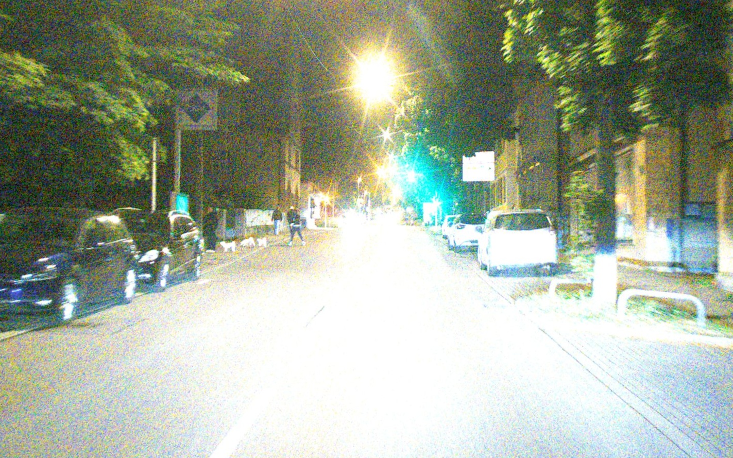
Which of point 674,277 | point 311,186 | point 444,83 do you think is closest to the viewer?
point 674,277

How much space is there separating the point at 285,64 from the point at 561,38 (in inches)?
2178

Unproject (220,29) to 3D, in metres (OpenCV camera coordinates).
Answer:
(-3.60, -4.72, 20.75)

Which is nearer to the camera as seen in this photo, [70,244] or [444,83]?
[70,244]

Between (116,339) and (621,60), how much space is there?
7235 mm

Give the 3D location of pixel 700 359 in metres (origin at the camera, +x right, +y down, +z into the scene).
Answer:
(3.53, 1.31, 8.61)

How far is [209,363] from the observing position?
8.50 m

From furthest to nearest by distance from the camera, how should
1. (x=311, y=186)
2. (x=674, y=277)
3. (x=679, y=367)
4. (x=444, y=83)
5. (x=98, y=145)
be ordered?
1. (x=311, y=186)
2. (x=444, y=83)
3. (x=98, y=145)
4. (x=674, y=277)
5. (x=679, y=367)

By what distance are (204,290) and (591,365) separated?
996 centimetres

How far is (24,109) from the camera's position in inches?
726

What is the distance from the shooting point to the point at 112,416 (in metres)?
6.46

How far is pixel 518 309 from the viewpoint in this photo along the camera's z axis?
13.2 meters

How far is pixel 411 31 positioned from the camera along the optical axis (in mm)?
39542

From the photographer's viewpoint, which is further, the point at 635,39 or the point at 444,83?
the point at 444,83

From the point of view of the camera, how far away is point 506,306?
13680 millimetres

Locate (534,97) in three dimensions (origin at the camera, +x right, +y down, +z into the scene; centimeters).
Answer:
(790, -589, 3848)

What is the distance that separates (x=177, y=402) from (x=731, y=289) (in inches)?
459

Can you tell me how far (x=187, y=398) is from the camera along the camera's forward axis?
7.07 metres

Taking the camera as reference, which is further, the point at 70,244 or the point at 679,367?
the point at 70,244

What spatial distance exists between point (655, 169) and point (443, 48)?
69.5 ft

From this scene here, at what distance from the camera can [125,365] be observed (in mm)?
8486

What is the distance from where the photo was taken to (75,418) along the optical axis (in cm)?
636

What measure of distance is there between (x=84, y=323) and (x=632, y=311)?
294 inches
